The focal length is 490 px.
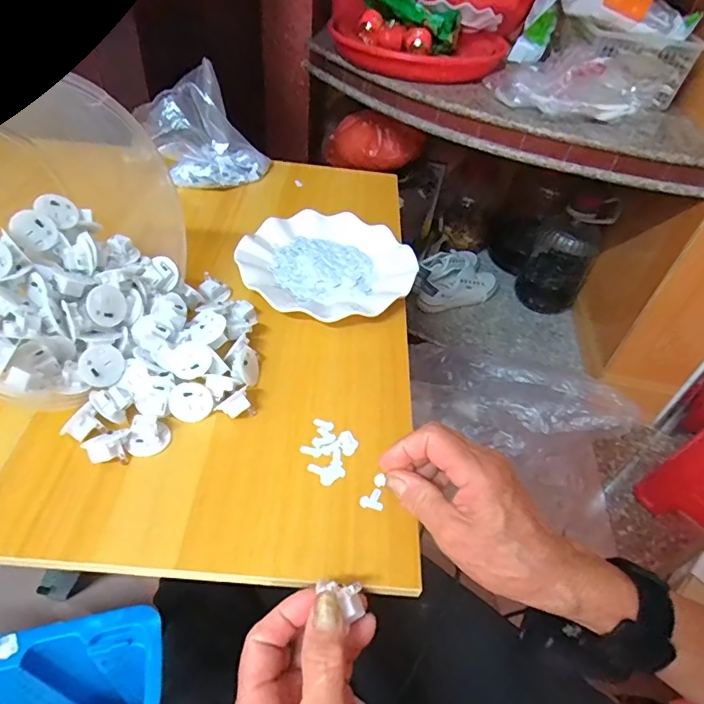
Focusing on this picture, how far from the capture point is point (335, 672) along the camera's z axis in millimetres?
251

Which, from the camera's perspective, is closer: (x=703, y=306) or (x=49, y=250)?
(x=49, y=250)

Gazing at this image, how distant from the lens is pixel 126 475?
355 millimetres

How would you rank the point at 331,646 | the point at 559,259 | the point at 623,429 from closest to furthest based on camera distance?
the point at 331,646 → the point at 623,429 → the point at 559,259

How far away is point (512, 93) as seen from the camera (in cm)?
88.6

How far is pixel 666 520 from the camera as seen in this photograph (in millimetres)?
989

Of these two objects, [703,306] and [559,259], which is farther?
[559,259]

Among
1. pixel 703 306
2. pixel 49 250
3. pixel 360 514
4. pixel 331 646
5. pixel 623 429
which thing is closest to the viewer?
pixel 331 646

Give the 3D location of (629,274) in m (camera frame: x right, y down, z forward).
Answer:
(0.672, -0.188, 1.200)

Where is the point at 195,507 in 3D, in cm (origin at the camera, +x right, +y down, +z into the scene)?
(-10.8, 10.8, 34.3)

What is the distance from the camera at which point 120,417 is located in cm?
38.0

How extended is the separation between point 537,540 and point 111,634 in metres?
0.440

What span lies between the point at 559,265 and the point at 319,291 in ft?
3.086

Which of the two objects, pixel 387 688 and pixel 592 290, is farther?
pixel 592 290

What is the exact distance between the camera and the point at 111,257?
1.427 ft

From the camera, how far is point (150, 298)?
43.6cm

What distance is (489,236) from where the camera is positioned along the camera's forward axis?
5.016 ft

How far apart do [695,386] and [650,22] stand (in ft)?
2.468

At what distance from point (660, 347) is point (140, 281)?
108.4 cm

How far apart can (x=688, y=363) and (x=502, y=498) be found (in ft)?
3.317

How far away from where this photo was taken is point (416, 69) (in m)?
0.925

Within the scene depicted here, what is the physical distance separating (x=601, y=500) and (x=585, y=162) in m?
0.662

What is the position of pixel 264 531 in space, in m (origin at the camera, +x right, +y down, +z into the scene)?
(-0.060, 0.123, 0.339)
